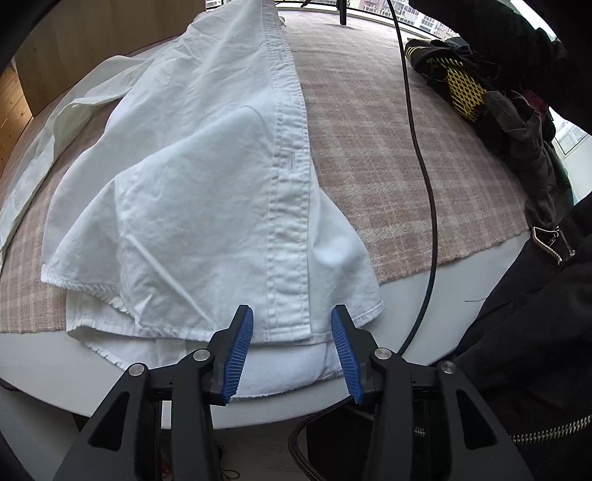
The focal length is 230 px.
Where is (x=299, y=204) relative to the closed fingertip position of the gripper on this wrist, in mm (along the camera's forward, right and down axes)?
(5, 4, -63)

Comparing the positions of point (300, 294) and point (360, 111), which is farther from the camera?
point (360, 111)

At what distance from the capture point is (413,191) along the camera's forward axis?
176 mm

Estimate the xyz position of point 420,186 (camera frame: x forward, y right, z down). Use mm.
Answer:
(179, 118, -59)

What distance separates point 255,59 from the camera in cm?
17.6

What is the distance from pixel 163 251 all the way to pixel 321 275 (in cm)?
9.3

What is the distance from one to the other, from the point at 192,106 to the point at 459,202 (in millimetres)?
277

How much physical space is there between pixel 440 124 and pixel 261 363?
1.080ft

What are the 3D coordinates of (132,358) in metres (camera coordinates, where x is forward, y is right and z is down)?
(0.117, -0.113, 0.076)

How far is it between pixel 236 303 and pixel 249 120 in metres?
0.12

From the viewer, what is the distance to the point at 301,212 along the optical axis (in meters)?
0.14

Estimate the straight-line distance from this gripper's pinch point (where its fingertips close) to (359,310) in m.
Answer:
0.04

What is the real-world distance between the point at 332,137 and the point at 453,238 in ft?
0.47

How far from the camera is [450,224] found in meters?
0.17

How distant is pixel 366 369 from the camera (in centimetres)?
7.1

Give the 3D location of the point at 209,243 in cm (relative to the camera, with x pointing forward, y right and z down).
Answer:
(12.8, -4.9, -0.4)

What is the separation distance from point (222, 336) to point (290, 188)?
0.307 feet

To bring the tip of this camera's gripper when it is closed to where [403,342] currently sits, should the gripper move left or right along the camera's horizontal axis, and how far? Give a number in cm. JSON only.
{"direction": "right", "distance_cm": 7.9}

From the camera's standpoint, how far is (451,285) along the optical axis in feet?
0.51

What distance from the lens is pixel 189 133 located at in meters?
0.16

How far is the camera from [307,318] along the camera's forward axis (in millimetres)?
124

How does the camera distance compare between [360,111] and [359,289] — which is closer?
[359,289]

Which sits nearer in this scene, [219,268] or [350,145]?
[219,268]

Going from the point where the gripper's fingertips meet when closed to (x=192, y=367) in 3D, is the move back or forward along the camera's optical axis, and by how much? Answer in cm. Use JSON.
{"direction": "back", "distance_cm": 6.3}

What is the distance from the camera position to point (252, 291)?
12.7cm
